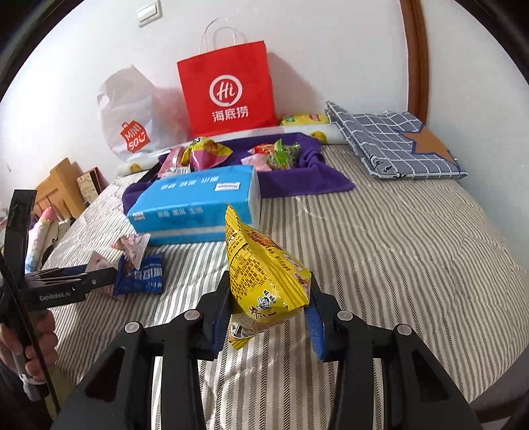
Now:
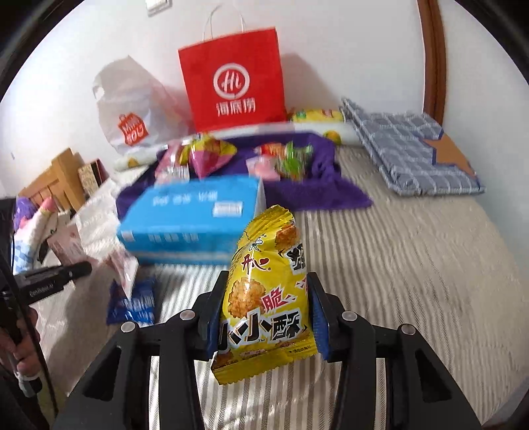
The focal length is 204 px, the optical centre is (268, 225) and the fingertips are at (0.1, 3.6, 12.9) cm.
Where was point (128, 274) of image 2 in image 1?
[138, 249]
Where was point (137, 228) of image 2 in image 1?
[147, 208]
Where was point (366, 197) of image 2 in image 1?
[349, 181]
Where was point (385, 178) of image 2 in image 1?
[367, 167]
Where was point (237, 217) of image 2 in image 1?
[236, 190]
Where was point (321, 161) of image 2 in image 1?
[307, 153]
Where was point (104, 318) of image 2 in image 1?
[113, 290]
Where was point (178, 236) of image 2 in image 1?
[184, 209]
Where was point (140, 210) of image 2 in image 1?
[149, 194]
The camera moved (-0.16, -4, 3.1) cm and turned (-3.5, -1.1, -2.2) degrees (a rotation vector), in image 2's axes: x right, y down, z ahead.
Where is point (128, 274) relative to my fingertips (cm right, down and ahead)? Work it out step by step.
Same point in image 1: (138, 249)
Lens distortion: too large to triangulate
Depth ≈ 16.4 cm
Right of the camera ≈ -13.9 cm
Down from the camera ≈ 4.9 cm
Offset = (right, down, depth) - fingertips = (-13.9, 4.9, 16.4) - (0.1, 3.6, 12.9) = (-14.0, 1.3, 3.5) cm
Between the fingers? no
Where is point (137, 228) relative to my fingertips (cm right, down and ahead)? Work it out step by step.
Same point in image 1: (147, 208)
Lens distortion: too large to triangulate
Depth ≈ 17.2 cm
Right of the camera ≈ -13.0 cm
Down from the camera ≈ 0.3 cm
Offset = (right, down, depth) - fingertips = (-13.0, 0.3, 17.2) - (0.1, 3.6, 12.9) = (-13.1, -3.3, 4.3) cm
Between the fingers? no
